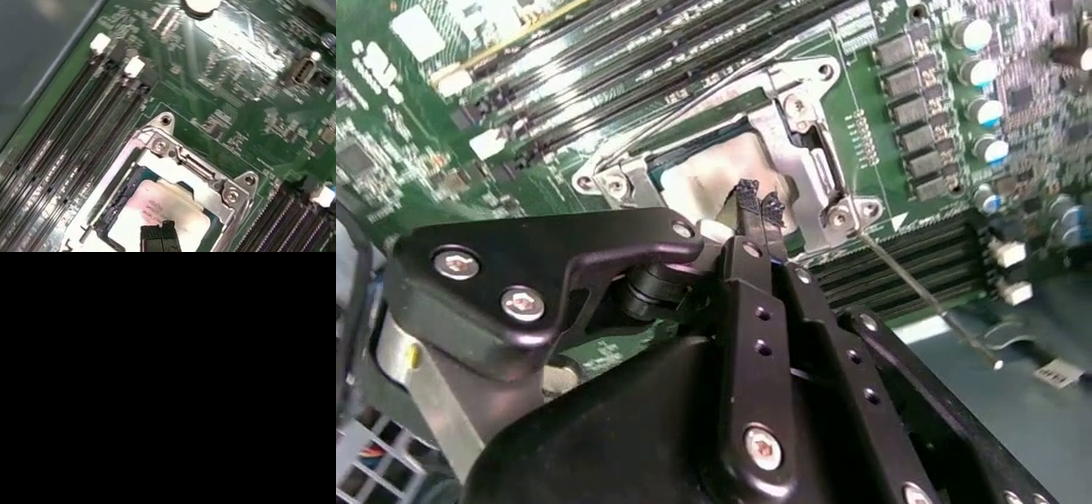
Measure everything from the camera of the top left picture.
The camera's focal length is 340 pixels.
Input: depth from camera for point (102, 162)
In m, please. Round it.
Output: 0.18 meters.
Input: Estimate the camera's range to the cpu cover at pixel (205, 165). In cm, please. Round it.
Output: 18 centimeters.
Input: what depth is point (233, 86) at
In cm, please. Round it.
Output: 19 centimeters.
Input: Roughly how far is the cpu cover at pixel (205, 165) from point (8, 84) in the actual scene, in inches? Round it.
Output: 4 inches.
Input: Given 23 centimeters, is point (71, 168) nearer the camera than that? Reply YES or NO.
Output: YES.
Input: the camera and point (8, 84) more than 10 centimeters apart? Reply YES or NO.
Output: YES.
